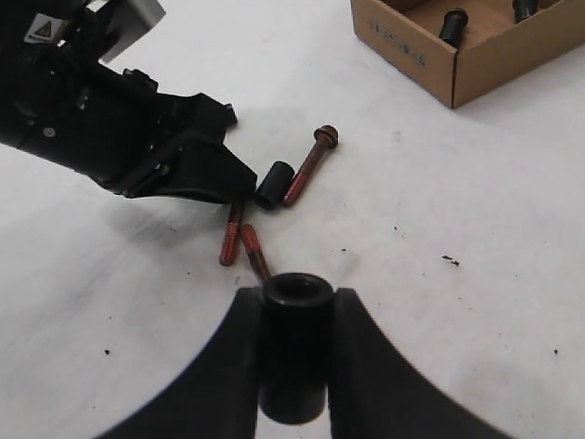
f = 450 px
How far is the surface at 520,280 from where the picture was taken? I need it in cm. 25.5 cm
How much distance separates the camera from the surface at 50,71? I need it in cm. 22.8 cm
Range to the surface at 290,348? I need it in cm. 10.7 cm
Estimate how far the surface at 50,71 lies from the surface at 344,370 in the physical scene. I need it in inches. 8.6 in
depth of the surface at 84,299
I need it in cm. 30.9 cm
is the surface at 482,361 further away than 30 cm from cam no
